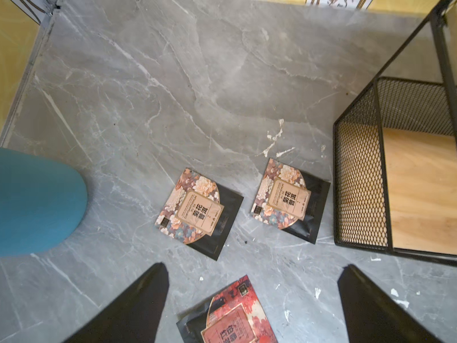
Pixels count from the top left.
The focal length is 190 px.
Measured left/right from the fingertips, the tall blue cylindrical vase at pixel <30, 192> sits 20.2 cm to the left.
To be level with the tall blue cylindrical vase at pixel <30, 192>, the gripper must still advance 8.4 cm.
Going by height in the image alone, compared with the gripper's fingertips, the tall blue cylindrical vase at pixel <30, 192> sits higher.
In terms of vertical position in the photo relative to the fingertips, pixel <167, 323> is further down.
